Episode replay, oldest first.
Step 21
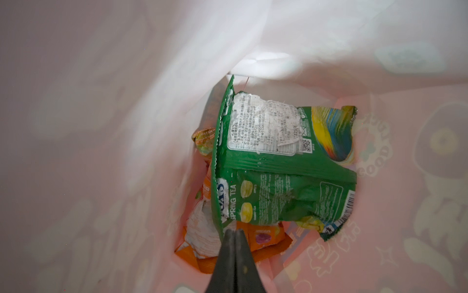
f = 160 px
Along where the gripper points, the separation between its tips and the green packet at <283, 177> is 55 millimeters.
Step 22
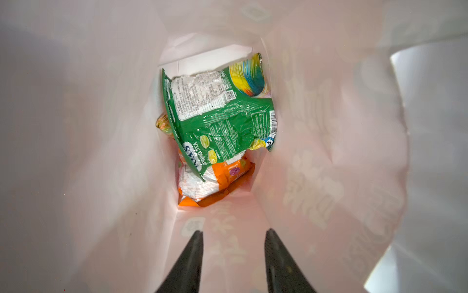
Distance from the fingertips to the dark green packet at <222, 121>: 147 millimeters.
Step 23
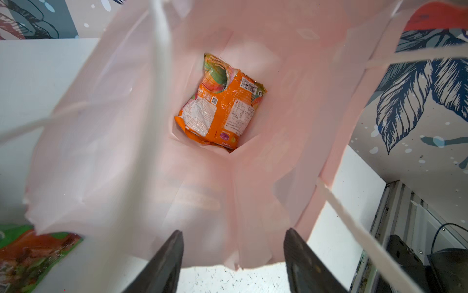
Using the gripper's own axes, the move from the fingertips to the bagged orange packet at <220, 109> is 19 millimeters to the left, 6 millimeters up and 226 millimeters forward.
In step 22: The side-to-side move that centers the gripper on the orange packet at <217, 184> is 22 millimeters to the left.
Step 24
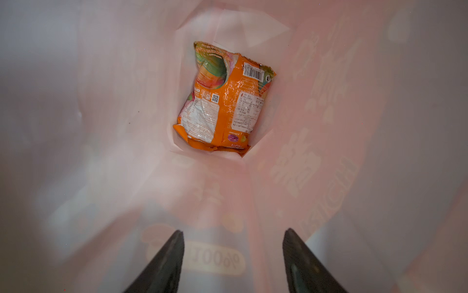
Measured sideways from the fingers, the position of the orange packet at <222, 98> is 14 millimeters to the left.
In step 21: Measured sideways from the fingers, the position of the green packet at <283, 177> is 46 millimeters to the right.
